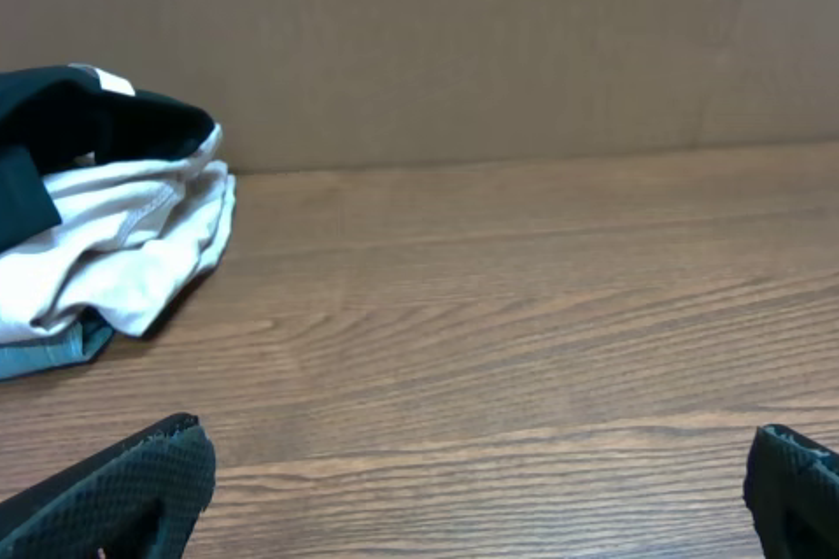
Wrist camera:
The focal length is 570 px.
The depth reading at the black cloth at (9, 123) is 32.6 cm.
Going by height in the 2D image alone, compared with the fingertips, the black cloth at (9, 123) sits higher.
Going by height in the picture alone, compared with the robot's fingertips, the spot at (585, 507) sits lower.
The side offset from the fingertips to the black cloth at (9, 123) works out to 27.2 cm left.
